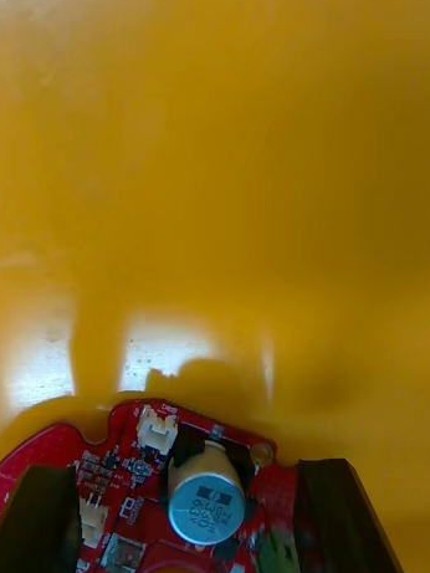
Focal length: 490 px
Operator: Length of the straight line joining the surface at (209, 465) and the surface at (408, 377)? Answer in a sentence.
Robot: The surface at (209, 465) and the surface at (408, 377) sit about 49 mm from each other.
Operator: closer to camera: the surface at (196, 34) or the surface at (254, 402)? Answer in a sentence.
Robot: Out of the surface at (196, 34) and the surface at (254, 402), closest to the camera is the surface at (196, 34).
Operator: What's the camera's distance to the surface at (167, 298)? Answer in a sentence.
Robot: From the viewpoint of this photo, the surface at (167, 298) is 104 mm away.
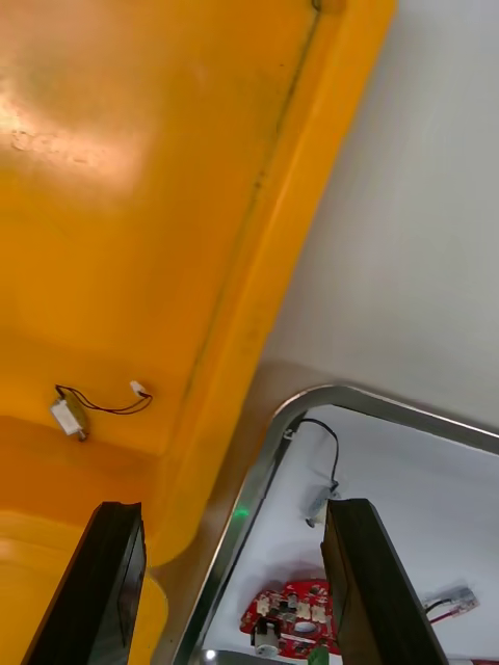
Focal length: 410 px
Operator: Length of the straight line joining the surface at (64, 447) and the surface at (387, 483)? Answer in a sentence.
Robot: The surface at (64, 447) and the surface at (387, 483) sit about 205 mm from each other.
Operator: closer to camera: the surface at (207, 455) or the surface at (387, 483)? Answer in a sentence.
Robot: Out of the surface at (207, 455) and the surface at (387, 483), closest to the camera is the surface at (207, 455).
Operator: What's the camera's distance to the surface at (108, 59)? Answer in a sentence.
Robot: From the viewpoint of this photo, the surface at (108, 59) is 201 mm away.
